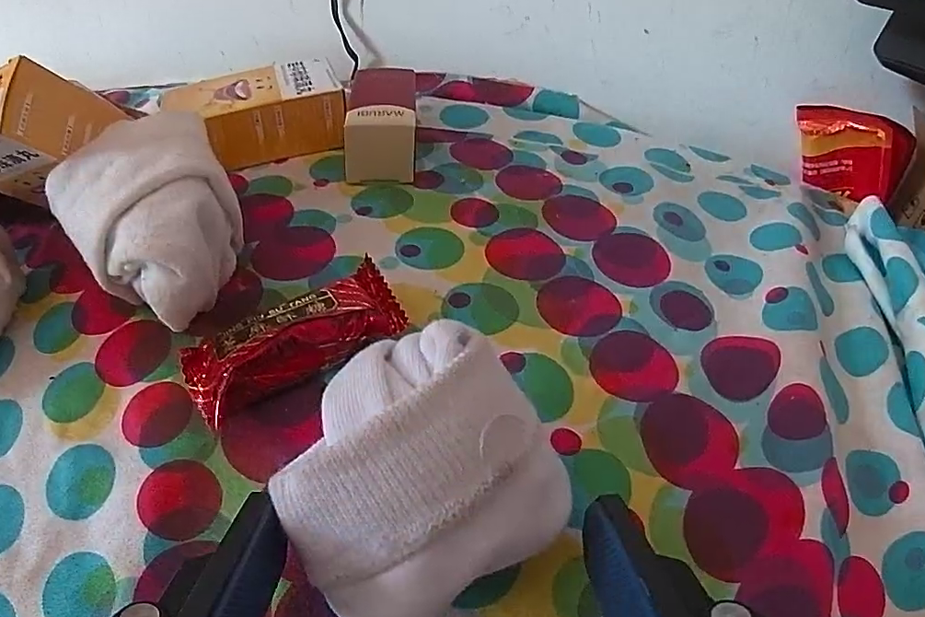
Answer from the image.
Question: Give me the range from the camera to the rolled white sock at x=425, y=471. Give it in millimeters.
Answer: 95mm.

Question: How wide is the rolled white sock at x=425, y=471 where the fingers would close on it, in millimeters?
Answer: 52mm.

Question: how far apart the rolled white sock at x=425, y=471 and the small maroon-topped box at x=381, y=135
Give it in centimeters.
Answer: 15.8cm.

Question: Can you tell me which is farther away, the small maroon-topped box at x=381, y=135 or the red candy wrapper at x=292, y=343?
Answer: The small maroon-topped box.

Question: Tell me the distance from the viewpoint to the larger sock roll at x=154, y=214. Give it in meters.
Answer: 0.143m.

